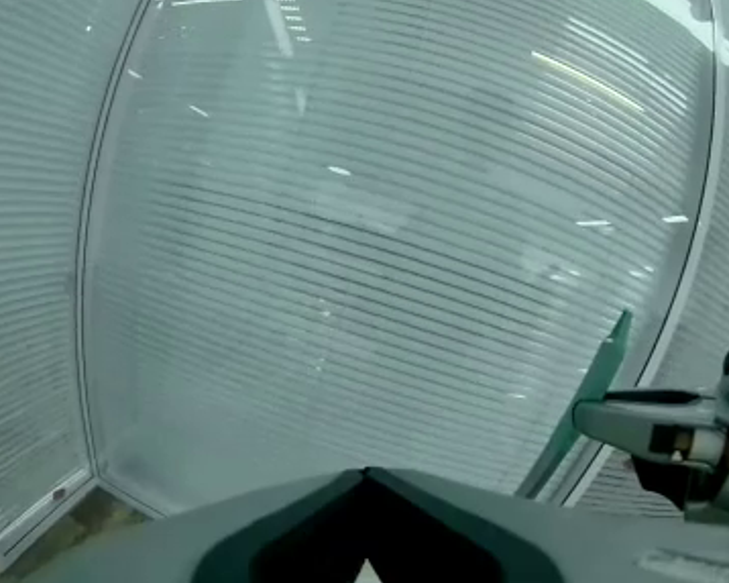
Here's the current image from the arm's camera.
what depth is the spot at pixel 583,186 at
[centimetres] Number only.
48.4
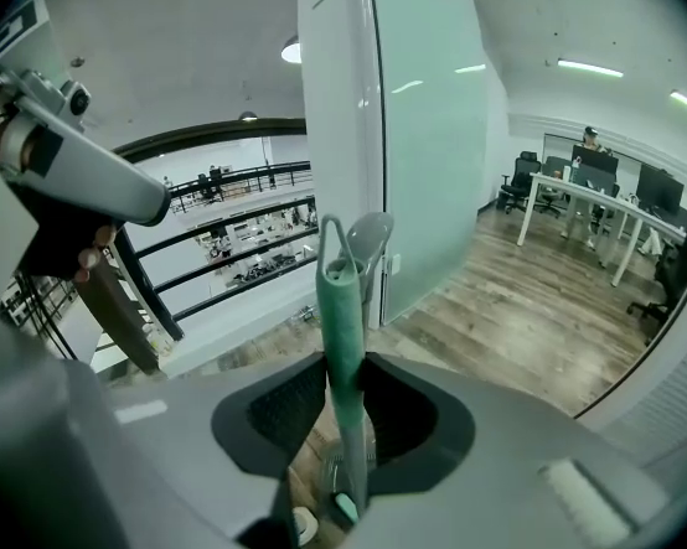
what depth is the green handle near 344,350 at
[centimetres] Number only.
9.9
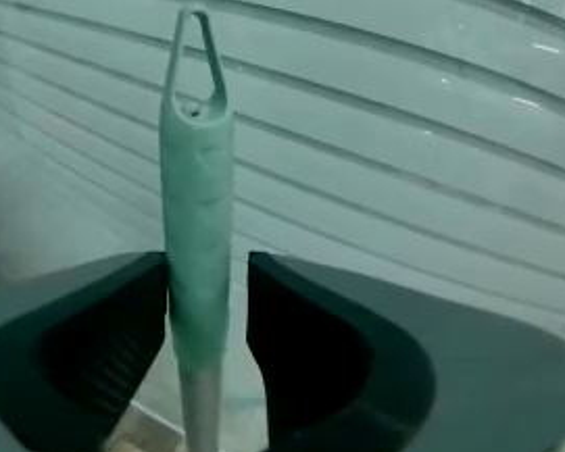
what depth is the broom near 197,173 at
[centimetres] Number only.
9.0
